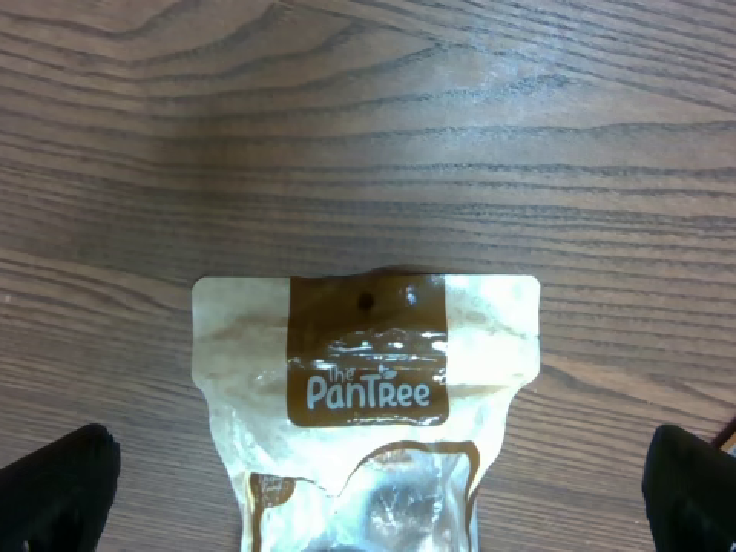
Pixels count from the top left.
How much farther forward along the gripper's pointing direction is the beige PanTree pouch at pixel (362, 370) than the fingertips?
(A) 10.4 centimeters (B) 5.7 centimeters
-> (A)
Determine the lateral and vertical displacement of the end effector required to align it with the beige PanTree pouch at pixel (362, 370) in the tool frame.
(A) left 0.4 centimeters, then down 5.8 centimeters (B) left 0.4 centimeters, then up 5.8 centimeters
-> (A)
